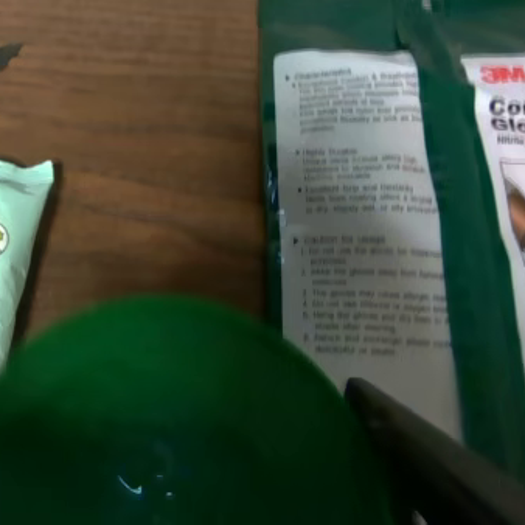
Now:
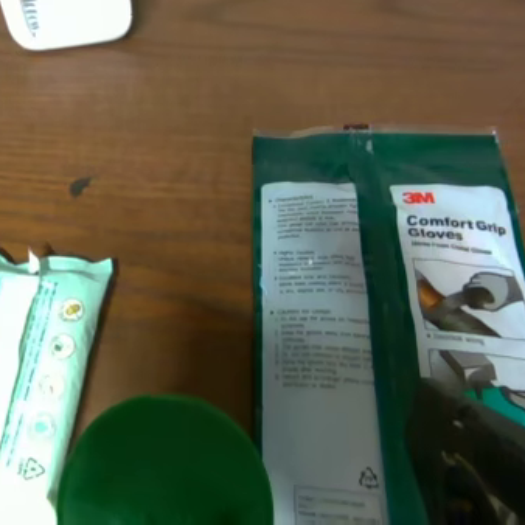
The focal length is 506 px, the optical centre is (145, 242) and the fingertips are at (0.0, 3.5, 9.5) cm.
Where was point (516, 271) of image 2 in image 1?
out of view
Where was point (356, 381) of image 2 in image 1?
[425, 343]
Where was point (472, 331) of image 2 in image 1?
out of view
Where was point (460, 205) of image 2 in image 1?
out of view
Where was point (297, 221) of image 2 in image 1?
[329, 106]
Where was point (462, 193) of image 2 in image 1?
out of view
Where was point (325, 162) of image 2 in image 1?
[366, 23]
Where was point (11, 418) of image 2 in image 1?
out of view
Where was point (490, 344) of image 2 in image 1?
out of view
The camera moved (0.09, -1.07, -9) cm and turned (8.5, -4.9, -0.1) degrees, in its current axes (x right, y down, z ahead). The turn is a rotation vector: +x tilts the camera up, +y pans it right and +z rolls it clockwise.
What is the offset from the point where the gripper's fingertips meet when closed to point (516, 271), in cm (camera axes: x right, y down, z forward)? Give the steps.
Same point in image 1: out of view, so can't triangulate
Estimated depth ≈ 25.0 cm
Right of the camera ≈ 18.5 cm
Down from the camera ≈ 1.4 cm
From the fingertips = (right, down, depth) − fingertips = (18.5, 1.4, 25.0) − (0.0, 3.5, 9.5) = (18.5, -2.1, 15.5) cm
Between the fingers? no
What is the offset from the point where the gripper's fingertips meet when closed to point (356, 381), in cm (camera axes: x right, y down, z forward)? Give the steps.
Same point in image 1: (425, 343)
Lens distortion: small
Without the rotation = (425, 343) rotated by (-8.5, 4.9, 0.1) degrees = (498, 433)
Parallax in x = 498 − 356 = 142 px
Pixels from centre = 498 − 145 = 353 px
Depth = (focal length × move right − pixels from centre × move ahead) / parallax = (506 × 0.09 − 353 × (-9)) / 142 = (45.54 − (-3177)) / 142 = 3222.54 / 142 = 22.7 cm
Right of the camera = (x − centre x) × depth / focal length = (356 − 145) × 22.7 / 506 = 9.5 cm
Down from the camera = (y − centre y) × depth / focal length = (381 − 242) × 22.7 / 506 = 6.2 cm
From the fingertips = (right, down, depth) − fingertips = (9.5, 6.2, 22.7) − (0.0, 3.5, 9.5) = (9.5, 2.7, 13.2) cm
Between the fingers? no
